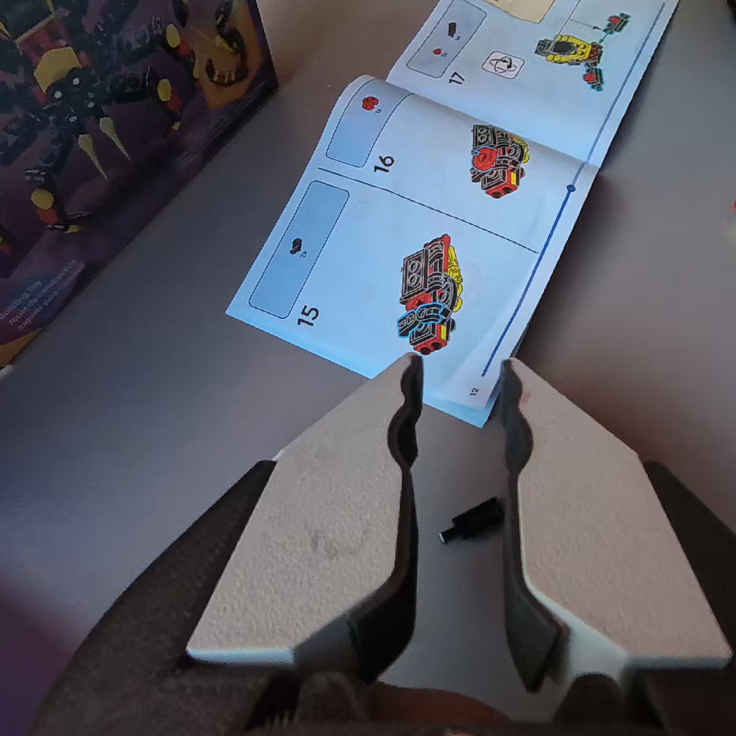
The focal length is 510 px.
Prompt: how far away is the surface at x=21, y=719 from the surface at x=250, y=236
(Unit: millimetres)
Response: Roughly 167 mm.

Prompt: Estimate, in the real 3D scene, the distance from the surface at x=233, y=16 to the surface at x=479, y=324. (Unit: millimetres)
Response: Roughly 142 mm.

Prompt: From the camera, how far is the surface at x=479, y=324 in millimetres?
Response: Roughly 181 mm.

